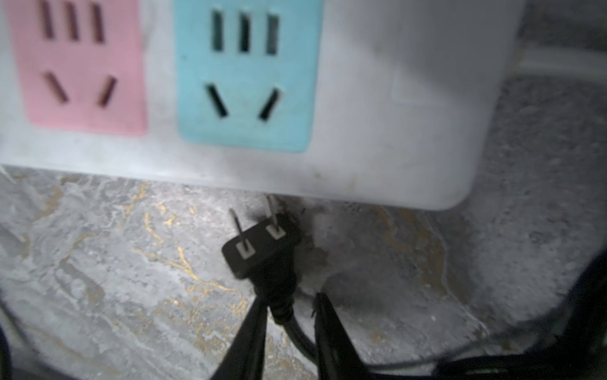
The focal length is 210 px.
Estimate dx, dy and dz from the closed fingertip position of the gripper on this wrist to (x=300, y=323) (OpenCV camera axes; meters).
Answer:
(0.003, 0.013, 0.010)

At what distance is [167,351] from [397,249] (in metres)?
0.129

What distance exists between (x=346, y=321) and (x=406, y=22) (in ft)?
0.365

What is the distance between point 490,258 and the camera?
92 millimetres

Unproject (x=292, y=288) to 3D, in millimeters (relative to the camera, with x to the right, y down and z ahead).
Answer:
(-1, 41, 92)

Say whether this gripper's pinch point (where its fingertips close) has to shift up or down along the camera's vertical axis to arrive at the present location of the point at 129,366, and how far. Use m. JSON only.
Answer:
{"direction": "down", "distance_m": 0.044}

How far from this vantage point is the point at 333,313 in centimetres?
7.9

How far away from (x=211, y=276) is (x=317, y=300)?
0.050 meters

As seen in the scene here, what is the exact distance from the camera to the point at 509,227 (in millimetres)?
89

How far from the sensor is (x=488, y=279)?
95mm

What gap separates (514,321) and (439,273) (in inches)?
1.75

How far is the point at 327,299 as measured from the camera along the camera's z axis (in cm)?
8.7

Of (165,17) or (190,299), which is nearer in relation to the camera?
(165,17)

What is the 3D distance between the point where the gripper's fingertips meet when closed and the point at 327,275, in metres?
0.019

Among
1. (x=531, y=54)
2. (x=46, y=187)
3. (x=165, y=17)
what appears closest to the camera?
(x=165, y=17)

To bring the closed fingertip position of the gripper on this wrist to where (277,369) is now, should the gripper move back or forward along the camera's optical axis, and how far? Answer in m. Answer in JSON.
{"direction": "forward", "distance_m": 0.018}

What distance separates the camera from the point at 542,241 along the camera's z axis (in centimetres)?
8.9

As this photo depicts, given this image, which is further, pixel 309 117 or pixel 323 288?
pixel 323 288

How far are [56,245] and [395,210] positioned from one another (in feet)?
0.517

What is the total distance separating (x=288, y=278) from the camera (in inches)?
3.55

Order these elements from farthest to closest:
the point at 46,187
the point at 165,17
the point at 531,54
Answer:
the point at 46,187
the point at 531,54
the point at 165,17

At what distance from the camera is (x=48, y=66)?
5.3 centimetres

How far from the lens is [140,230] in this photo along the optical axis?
97 millimetres

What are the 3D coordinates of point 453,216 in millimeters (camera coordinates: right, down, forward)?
(67, 12, 89)

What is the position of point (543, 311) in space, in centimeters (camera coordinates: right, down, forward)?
(11.5, 5.4, 9.7)
